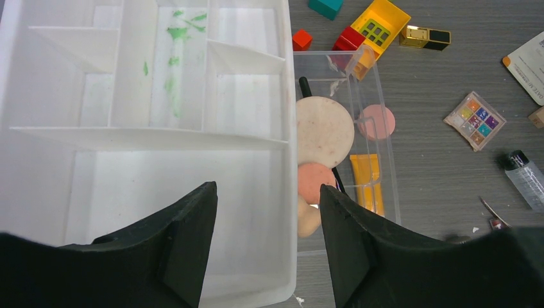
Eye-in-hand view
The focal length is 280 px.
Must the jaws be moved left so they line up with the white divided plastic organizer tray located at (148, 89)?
Yes.
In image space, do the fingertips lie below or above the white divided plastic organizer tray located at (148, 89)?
Below.
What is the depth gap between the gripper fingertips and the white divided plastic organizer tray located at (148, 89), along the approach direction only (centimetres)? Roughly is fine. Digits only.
9
